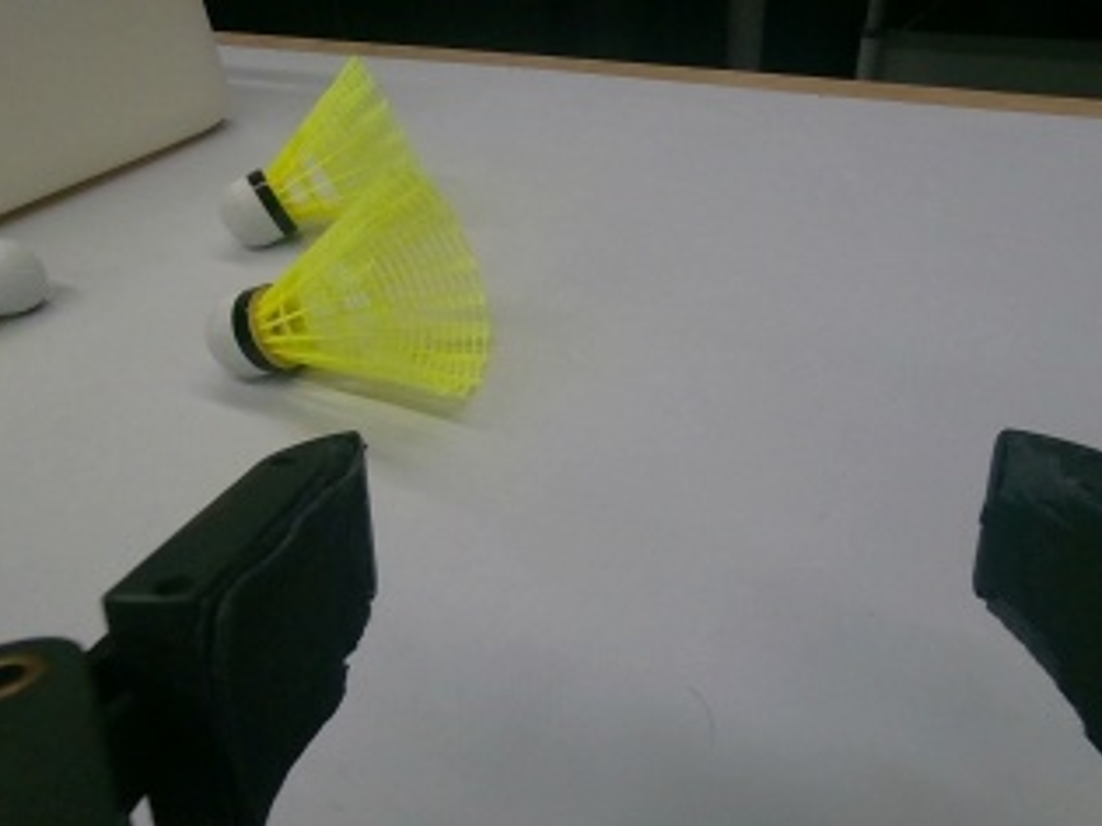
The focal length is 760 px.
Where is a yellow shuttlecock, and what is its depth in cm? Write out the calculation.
Position in the image: (344, 148)
Edge pixels: (224, 215), (388, 108)
Size in the image = √((388 - 224)² + (215 - 108)²) = 196 px
Real size ≈ 7.8 cm
Depth = focal length · real size / size in the image = 760 · 7.8 / 196 = 30.2 cm
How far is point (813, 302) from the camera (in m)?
0.26
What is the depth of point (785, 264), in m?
0.28
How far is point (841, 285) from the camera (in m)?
0.26
